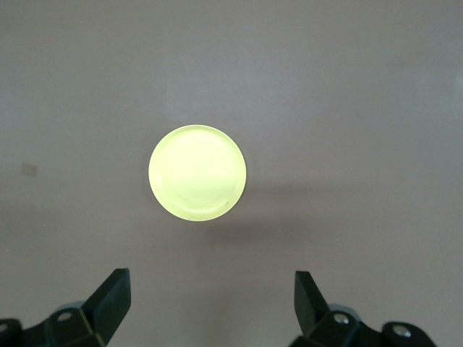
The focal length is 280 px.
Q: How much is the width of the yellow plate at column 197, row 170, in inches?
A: 7.3 in.
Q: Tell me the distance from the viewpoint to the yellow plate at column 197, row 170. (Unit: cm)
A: 54.4 cm.
